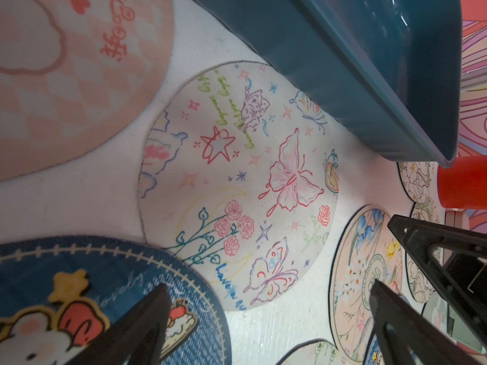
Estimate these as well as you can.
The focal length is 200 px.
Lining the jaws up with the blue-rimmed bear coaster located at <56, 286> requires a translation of 94 millimeters to the left and 7 millimeters up.
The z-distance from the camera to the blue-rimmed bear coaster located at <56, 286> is 91 millimeters.
